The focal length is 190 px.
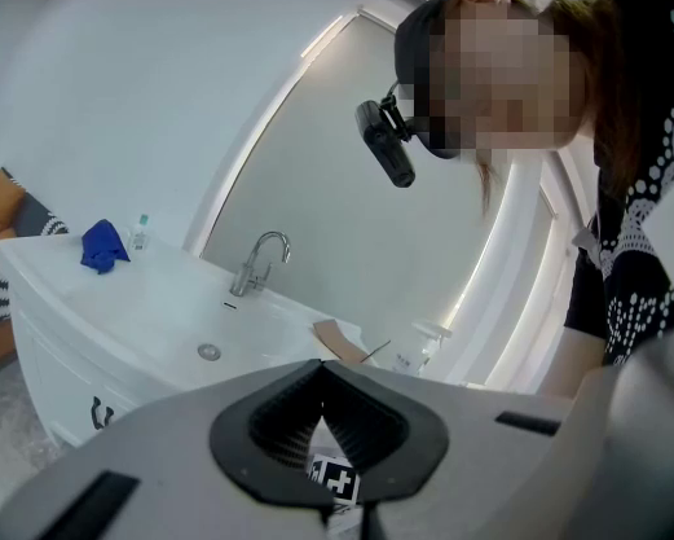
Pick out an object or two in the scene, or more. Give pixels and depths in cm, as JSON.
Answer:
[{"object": "white sink", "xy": [168, 315], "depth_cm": 34.8}]

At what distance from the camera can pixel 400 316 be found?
1.125 metres

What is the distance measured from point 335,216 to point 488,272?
3.695 feet

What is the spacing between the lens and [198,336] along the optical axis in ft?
1.168

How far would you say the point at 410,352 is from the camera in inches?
15.70

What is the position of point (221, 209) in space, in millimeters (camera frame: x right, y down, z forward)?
(-499, -268, 748)

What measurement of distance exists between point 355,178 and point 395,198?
23.8cm

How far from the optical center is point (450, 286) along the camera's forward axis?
1.206 meters

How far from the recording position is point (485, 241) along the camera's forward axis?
1.234 m

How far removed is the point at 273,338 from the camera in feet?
1.757

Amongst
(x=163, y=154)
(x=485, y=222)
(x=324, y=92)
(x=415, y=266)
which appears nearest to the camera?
(x=163, y=154)

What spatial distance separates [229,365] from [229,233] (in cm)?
62.4

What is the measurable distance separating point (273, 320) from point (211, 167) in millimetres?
585

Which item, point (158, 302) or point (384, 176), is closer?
point (158, 302)

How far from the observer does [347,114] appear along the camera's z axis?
815mm

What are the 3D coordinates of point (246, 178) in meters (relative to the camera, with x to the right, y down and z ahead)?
(-0.391, -0.406, 0.754)

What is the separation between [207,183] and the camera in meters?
0.573

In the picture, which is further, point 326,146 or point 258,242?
point 326,146
